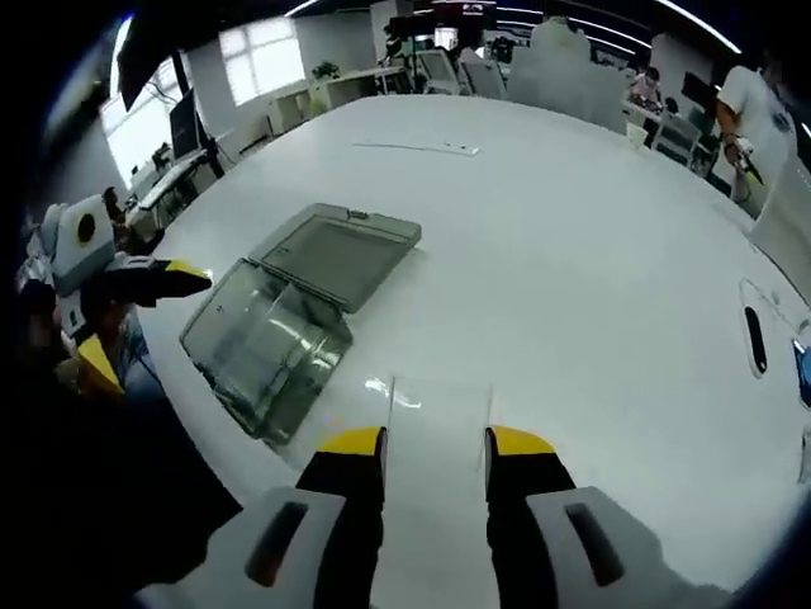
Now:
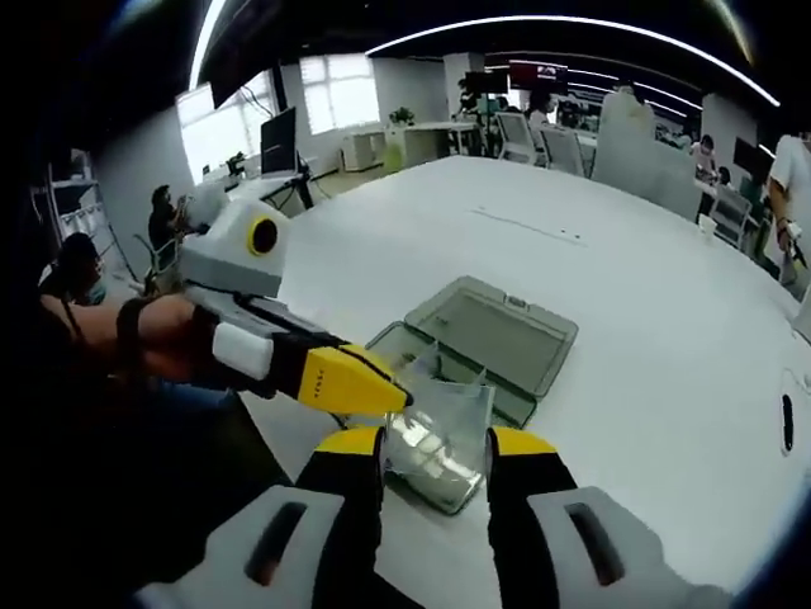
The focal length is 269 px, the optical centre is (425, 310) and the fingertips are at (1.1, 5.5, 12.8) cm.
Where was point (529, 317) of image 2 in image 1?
[371, 228]
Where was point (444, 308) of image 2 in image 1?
[291, 238]
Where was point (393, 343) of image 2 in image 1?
[238, 280]
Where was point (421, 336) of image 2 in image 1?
[263, 269]
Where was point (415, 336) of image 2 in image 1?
[258, 270]
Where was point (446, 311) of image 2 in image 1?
[294, 240]
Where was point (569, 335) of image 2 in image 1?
[408, 236]
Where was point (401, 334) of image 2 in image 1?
[245, 271]
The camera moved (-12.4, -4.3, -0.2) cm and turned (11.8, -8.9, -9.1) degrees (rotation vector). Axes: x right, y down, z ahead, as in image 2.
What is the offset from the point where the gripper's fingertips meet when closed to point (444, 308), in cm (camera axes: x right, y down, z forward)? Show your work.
Match in image 1: (291, 238)
Lens distortion: too large to triangulate
Depth by eye: about 31.6 cm
Right of the camera = (x - centre x) * depth / focal length = (444 - 425) * 31.6 / 269 = 2.2 cm
Down from the camera = (y - centre y) * depth / focal length = (308 - 310) * 31.6 / 269 = -0.2 cm
From the fingertips = (right, down, depth) - fingertips = (2.2, -0.2, 31.6) - (1.1, 5.5, 12.8) = (1.1, -5.7, 18.8) cm
Between the fingers? no
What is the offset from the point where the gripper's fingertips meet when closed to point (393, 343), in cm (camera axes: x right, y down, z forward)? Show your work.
Match in image 1: (238, 280)
Lens distortion: too large to triangulate
Depth by eye: about 28.2 cm
Right of the camera = (x - centre x) * depth / focal length = (393 - 425) * 28.2 / 269 = -3.4 cm
Down from the camera = (y - centre y) * depth / focal length = (343 - 310) * 28.2 / 269 = 3.5 cm
From the fingertips = (right, down, depth) - fingertips = (-3.4, 3.5, 28.2) - (1.1, 5.5, 12.8) = (-4.5, -2.0, 15.4) cm
Between the fingers? no
